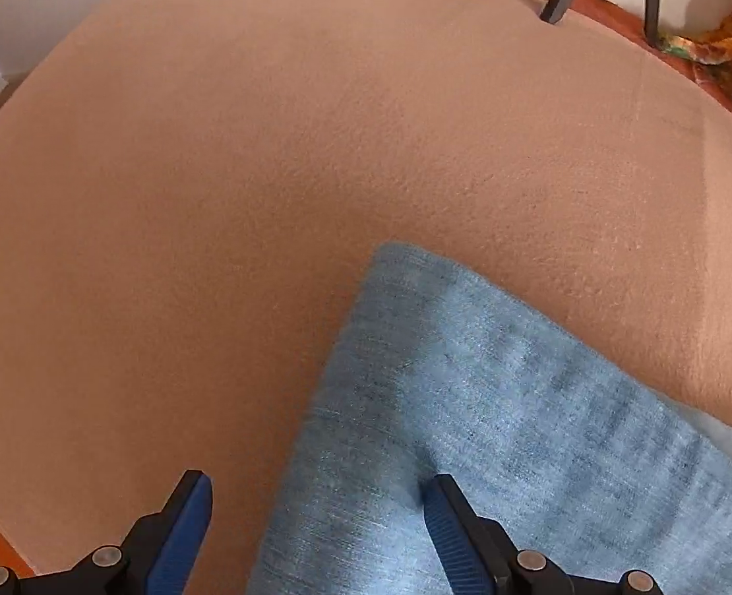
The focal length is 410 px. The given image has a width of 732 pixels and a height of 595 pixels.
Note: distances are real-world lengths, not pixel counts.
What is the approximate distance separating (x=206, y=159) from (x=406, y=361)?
149mm

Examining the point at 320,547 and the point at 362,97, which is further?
the point at 362,97

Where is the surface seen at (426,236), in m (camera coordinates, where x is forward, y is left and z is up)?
(0.173, -0.026, 0.027)

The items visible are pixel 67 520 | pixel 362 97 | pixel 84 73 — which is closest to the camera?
pixel 67 520

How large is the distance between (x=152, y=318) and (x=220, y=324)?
34 millimetres

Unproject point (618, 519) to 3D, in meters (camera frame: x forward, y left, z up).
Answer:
(0.114, -0.099, -0.076)

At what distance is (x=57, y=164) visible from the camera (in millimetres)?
209

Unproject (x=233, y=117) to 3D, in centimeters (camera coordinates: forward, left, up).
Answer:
(20.4, 7.0, 10.4)

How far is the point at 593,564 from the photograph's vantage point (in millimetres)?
111

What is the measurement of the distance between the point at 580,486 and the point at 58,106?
0.42 m

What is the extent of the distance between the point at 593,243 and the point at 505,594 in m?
0.16

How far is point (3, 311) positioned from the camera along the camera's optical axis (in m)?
0.17

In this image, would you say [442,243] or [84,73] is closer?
[442,243]

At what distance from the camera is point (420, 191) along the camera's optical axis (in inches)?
7.13

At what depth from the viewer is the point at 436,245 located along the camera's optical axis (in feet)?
0.56

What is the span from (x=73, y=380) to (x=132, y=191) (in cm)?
10.5

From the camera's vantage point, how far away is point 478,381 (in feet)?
0.42

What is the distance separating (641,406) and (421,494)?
0.09m

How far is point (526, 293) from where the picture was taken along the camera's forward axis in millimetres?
163

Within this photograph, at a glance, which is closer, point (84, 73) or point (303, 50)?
point (303, 50)

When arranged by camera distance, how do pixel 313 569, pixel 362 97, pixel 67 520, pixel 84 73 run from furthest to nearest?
pixel 84 73 → pixel 362 97 → pixel 67 520 → pixel 313 569

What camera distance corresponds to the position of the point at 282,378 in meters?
0.15

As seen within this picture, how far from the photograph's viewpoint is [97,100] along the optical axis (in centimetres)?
23.0
